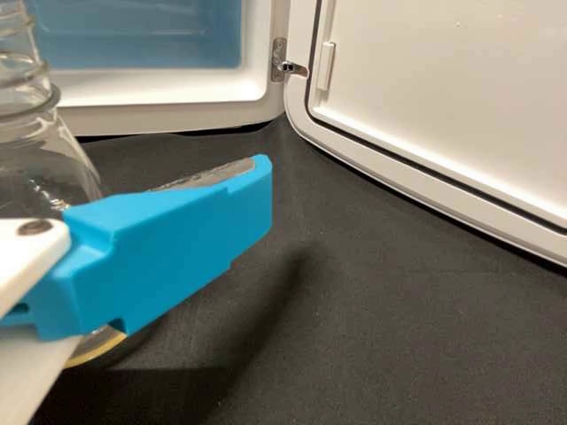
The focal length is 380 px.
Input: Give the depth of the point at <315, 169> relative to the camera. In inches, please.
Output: Looks like 11.9 inches.
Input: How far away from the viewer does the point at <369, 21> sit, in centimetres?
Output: Looks like 25.7 centimetres.
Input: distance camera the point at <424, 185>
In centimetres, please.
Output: 26.2 centimetres.
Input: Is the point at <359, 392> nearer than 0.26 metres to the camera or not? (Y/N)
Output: Y.
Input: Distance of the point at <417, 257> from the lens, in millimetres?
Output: Around 230 millimetres.
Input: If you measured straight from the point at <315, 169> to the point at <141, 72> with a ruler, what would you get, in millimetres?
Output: About 205 millimetres.
